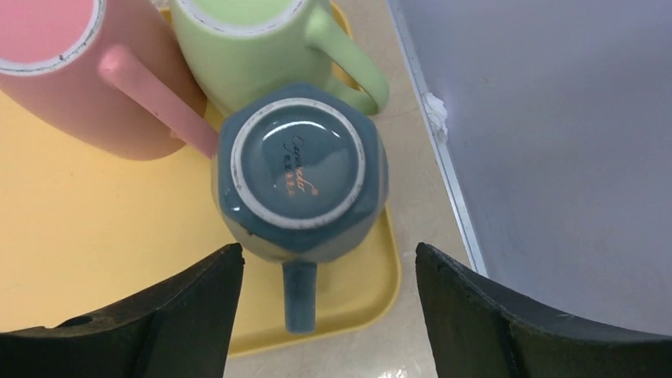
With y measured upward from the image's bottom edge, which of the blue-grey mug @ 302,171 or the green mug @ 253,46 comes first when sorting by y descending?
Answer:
the green mug
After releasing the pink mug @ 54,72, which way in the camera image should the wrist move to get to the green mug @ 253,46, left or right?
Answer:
right
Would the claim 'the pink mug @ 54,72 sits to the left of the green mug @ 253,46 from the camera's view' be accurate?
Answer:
yes
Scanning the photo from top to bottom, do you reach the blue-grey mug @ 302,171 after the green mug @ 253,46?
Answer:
yes
